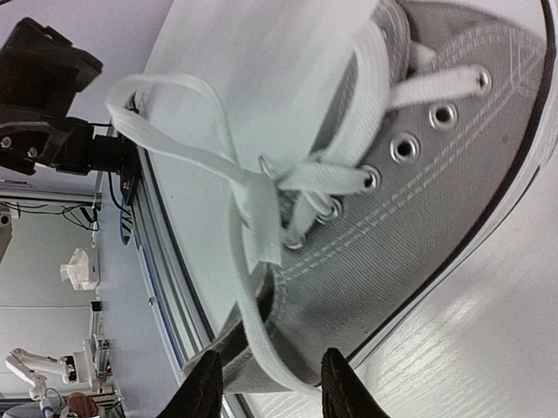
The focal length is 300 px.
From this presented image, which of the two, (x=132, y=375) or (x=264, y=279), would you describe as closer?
(x=264, y=279)

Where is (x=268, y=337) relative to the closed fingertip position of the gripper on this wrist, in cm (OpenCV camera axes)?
(-0.4, 0.1, 2.2)

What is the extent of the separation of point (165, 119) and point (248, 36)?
0.647 feet

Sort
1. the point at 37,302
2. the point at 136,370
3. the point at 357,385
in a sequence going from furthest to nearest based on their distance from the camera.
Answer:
the point at 37,302
the point at 136,370
the point at 357,385

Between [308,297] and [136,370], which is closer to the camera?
[308,297]

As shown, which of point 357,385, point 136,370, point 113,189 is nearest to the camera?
point 357,385

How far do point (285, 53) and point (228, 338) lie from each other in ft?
0.639

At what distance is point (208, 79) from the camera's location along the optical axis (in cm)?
29.9

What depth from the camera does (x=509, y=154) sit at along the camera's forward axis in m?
0.073

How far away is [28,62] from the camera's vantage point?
0.117 m

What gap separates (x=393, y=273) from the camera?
9.4 centimetres

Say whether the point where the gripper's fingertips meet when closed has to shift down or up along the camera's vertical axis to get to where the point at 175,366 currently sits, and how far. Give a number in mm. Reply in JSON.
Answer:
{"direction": "down", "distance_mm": 119}

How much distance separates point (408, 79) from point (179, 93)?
0.341 meters

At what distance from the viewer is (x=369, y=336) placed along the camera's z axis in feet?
0.347

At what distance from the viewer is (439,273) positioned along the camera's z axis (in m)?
0.094

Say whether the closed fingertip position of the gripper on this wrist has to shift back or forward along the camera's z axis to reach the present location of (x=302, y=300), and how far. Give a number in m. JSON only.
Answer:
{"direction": "forward", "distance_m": 0.018}

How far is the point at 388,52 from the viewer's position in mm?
85

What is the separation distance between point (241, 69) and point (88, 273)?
701mm

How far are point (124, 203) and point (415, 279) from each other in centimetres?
50.8

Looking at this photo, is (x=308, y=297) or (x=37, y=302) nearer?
(x=308, y=297)

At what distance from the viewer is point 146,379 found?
1.316 feet

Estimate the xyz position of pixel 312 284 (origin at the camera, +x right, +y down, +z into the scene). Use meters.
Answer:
(0.015, 0.028, 0.110)

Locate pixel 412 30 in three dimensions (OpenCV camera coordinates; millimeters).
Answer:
(51, -65, 87)

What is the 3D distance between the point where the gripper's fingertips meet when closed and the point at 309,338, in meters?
0.024

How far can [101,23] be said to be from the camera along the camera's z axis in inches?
17.36

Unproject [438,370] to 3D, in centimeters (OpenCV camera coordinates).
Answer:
(7.6, 7.4, 10.9)

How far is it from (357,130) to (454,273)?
78mm
